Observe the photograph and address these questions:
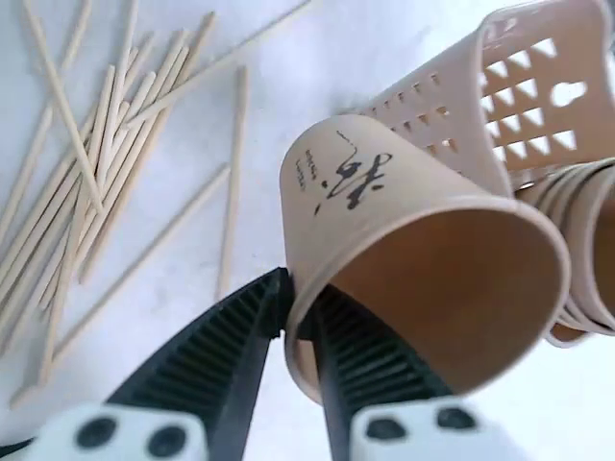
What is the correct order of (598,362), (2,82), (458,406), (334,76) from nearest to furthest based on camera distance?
(458,406) → (2,82) → (334,76) → (598,362)

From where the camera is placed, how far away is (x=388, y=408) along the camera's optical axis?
0.08 meters

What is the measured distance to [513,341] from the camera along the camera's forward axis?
14.3cm

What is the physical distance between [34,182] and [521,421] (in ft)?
1.38

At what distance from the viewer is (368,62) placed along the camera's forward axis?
13.30 inches

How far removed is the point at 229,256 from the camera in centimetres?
30.0

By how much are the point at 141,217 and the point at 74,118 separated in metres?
0.07

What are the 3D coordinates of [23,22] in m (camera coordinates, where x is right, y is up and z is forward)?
(-0.175, 0.125, 0.257)

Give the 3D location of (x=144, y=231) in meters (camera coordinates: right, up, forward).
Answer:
(-0.111, -0.001, 0.281)

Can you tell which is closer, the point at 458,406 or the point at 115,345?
the point at 458,406

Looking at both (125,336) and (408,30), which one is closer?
(125,336)

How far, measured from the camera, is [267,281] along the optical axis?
0.13m

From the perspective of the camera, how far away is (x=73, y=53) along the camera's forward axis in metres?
0.27

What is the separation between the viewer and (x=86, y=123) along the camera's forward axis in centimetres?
26.8

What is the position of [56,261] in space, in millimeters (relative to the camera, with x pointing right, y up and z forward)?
(-156, -19, 261)

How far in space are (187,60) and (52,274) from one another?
0.16m

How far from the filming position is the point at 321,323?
109mm

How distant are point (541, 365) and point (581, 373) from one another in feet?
0.17

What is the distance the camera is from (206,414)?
3.23 inches

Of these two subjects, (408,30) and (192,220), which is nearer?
(192,220)

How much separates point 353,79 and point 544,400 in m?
0.33

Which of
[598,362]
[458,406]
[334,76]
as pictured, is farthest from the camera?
[598,362]

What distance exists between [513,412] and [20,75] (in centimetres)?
44.9
